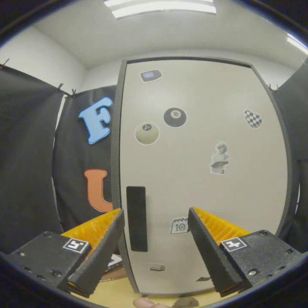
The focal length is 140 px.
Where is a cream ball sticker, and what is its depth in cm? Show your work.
Pixel: (147, 133)
Edge pixels: (134, 133), (158, 133)
Size in the image = 158 - 134 = 24 px
True size ≈ 4.3 cm
Distance = focal length · true size / size in the image = 140 · 4.3 / 24 = 25.1 cm
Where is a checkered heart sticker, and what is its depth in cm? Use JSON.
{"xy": [253, 119], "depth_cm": 21.8}
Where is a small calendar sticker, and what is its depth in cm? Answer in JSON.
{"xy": [178, 225], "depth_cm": 21.4}
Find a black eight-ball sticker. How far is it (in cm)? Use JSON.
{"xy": [175, 117], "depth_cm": 24.1}
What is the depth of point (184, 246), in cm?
20.5
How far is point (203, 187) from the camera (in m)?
0.219
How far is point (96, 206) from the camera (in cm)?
77.6
